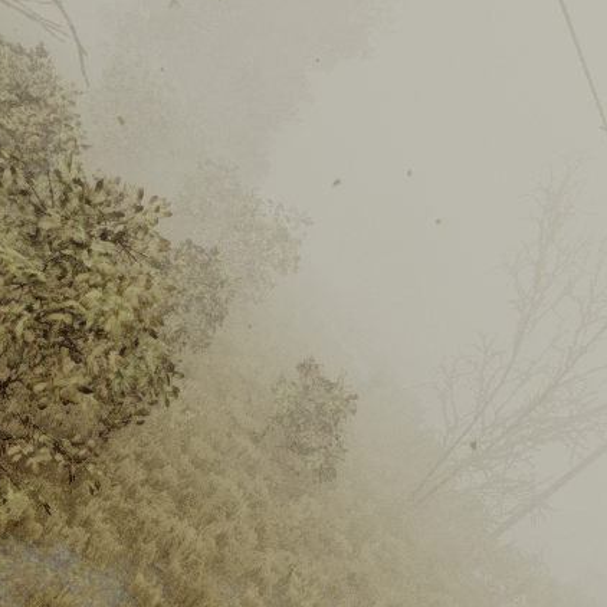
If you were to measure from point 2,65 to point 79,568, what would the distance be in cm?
705

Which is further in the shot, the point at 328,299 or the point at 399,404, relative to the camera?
the point at 328,299

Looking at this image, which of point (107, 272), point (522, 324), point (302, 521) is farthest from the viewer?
point (522, 324)

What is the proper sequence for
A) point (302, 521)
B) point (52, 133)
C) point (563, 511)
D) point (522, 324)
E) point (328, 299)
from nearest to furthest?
point (52, 133) → point (302, 521) → point (522, 324) → point (328, 299) → point (563, 511)

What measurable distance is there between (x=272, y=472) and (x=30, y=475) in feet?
16.9

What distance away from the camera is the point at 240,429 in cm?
971

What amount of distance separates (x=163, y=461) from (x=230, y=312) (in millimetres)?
8975

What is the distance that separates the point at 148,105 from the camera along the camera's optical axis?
772 inches

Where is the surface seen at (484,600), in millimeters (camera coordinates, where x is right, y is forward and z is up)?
(5185, 13047, -8643)

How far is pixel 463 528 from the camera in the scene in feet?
57.0

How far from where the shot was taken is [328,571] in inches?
301

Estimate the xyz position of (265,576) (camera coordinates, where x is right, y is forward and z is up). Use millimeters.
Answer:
(-574, 6487, -4126)

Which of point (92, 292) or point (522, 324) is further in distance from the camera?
point (522, 324)

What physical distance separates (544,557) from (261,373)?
31.8 meters

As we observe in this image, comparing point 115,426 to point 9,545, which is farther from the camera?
point 115,426

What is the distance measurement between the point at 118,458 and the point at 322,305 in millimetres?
30113

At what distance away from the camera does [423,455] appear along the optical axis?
18.3 meters

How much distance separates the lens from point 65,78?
27957 mm

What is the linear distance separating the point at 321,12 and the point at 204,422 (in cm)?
2410

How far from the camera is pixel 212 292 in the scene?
1059 cm
